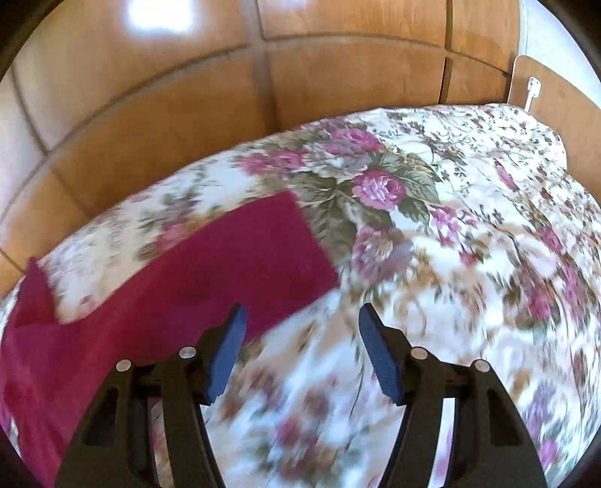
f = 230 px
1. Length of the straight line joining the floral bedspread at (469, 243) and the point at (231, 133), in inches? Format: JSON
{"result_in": 13.5}
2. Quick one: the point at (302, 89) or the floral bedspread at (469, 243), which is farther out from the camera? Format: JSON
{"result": "point at (302, 89)"}
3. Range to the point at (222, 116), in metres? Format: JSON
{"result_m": 0.279}
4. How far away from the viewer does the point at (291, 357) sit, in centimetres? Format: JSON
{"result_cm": 15.7}
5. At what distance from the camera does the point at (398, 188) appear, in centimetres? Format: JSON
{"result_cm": 23.5}
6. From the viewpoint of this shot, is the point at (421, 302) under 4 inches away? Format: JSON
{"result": false}
